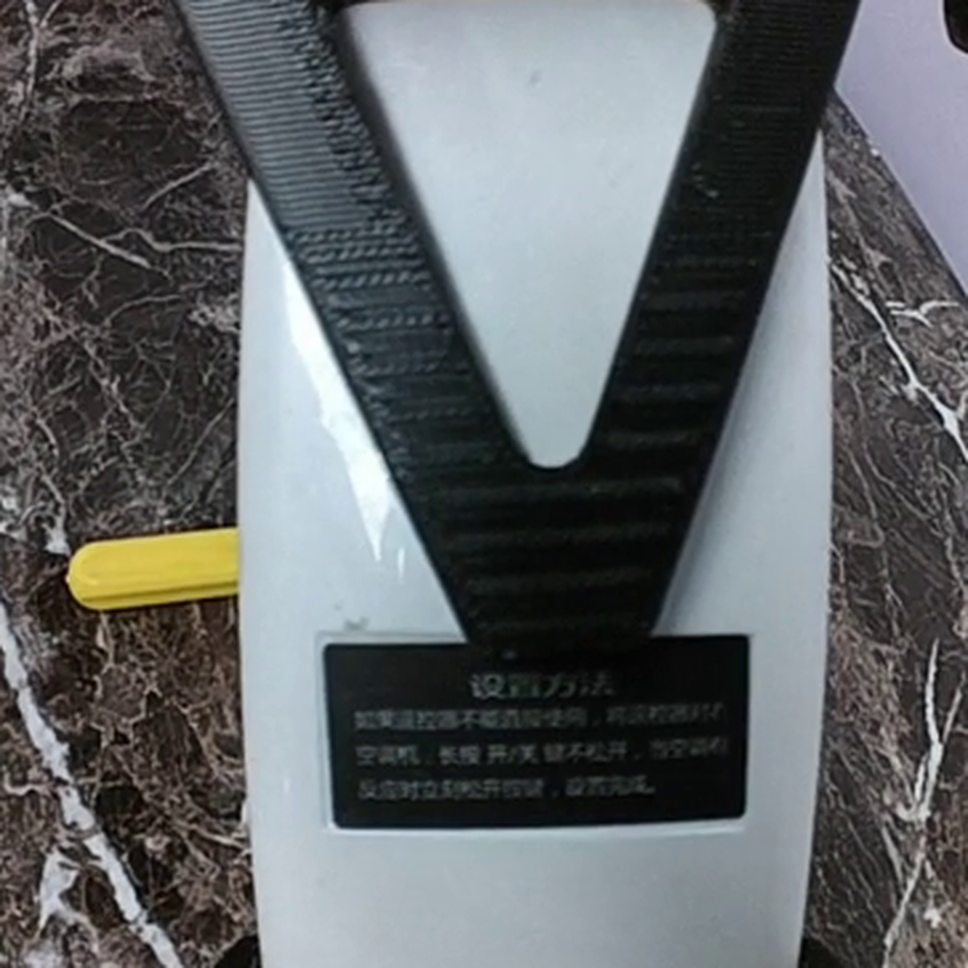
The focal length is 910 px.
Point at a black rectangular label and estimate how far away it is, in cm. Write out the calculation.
Location: (450, 737)
Endpoints: (332, 738), (747, 729)
Span in the image = sqrt((747 - 332)**2 + (738 - 729)**2) = 415 px
Physical span ~ 3.6 cm
Depth = focal length * physical span / span in the image = 910 * 3.6 / 415 = 7.9 cm
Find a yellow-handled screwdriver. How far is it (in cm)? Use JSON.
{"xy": [184, 565], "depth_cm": 23.5}
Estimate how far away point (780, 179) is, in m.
0.064
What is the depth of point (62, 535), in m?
0.239
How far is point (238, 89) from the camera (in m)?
0.061
